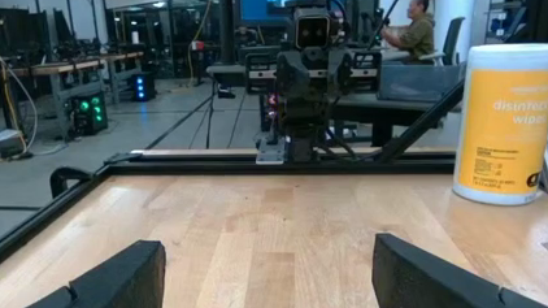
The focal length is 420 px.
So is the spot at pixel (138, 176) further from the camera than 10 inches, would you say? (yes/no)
Yes
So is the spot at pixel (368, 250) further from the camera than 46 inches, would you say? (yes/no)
No
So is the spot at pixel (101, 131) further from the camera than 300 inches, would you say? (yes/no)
No
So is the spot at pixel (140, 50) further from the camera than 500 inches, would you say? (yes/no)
No
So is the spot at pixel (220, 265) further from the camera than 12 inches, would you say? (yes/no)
Yes
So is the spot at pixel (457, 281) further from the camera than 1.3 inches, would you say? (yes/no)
Yes
